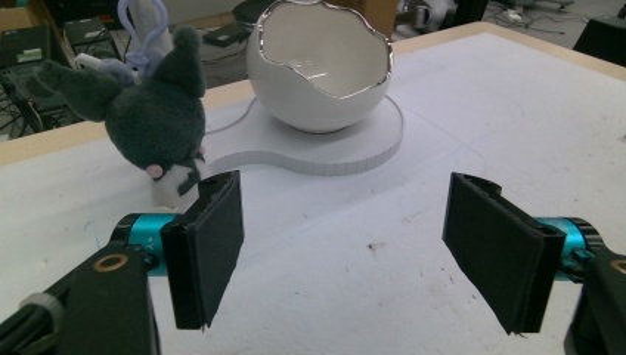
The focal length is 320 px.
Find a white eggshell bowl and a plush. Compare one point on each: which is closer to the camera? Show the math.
White eggshell bowl: at (321, 56), depth ≈ 34.6 cm
Plush: at (151, 113), depth ≈ 19.9 cm
Depths: 19.9 < 34.6
Closer: plush
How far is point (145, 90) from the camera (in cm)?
20.1
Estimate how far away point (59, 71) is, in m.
0.188
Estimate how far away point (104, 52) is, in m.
1.311
